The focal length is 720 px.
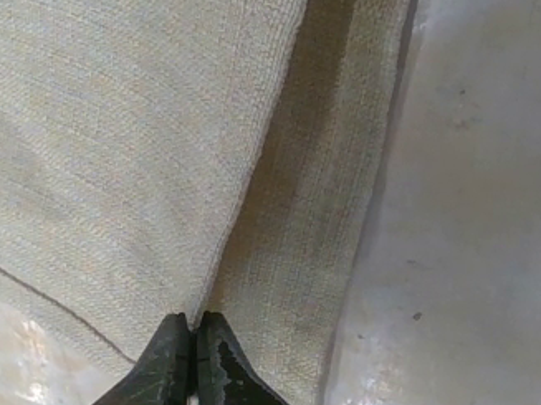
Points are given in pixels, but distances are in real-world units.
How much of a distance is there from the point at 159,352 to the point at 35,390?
0.126 meters

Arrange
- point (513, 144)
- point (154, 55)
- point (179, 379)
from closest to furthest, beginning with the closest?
point (179, 379)
point (513, 144)
point (154, 55)

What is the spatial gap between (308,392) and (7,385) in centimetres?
11.0

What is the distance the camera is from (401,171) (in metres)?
0.138

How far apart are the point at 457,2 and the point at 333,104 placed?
0.029 m

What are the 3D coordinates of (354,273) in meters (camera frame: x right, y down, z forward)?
(0.017, 0.015, 0.152)

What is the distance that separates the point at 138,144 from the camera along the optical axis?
161 millimetres

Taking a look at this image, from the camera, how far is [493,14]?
4.73 inches

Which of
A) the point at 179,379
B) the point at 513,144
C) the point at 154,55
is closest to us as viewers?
the point at 179,379

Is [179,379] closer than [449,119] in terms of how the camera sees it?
Yes

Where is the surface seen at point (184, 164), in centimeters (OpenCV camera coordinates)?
(-1.9, -0.8, 15.7)

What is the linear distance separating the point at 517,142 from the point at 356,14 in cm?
3.6

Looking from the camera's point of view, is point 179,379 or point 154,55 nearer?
point 179,379

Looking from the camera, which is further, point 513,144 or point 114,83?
point 114,83

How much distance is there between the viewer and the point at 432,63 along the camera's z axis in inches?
5.02

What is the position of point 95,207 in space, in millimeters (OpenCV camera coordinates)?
(-44, 1, 174)

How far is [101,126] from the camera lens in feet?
0.536

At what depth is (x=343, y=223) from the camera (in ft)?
0.487

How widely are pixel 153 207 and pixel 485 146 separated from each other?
0.075 m

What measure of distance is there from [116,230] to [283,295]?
45 millimetres

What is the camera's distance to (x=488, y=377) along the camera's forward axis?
0.149 meters

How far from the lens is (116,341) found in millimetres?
192

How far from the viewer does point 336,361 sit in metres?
0.164
